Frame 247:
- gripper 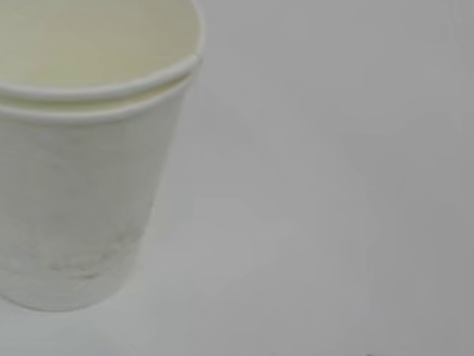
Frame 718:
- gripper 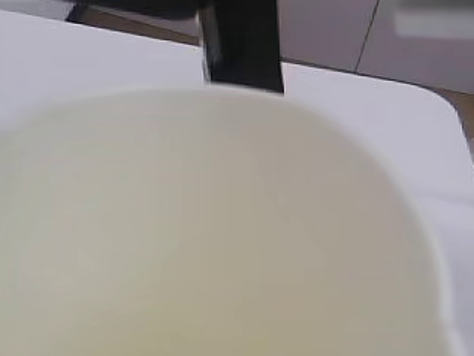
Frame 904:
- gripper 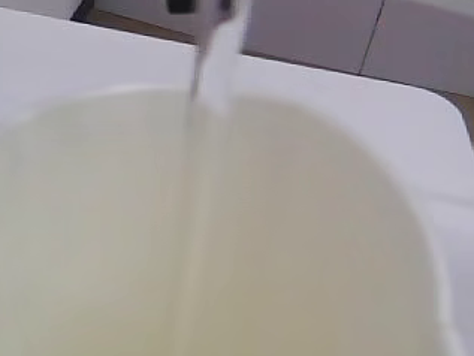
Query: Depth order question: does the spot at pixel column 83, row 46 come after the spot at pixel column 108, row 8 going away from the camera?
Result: No.
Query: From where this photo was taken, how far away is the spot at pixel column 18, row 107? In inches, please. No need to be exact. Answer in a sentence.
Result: From the viewpoint of this photo, the spot at pixel column 18, row 107 is 16 inches away.
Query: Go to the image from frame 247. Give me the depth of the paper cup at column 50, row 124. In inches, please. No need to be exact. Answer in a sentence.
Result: The distance from the camera to the paper cup at column 50, row 124 is 6 inches.
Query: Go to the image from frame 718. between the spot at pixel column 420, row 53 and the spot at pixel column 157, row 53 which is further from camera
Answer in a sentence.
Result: Comparing the spot at pixel column 157, row 53 and the spot at pixel column 420, row 53, the more distant object is the spot at pixel column 420, row 53.
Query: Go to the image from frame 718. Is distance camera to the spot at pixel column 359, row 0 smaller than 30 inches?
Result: No.
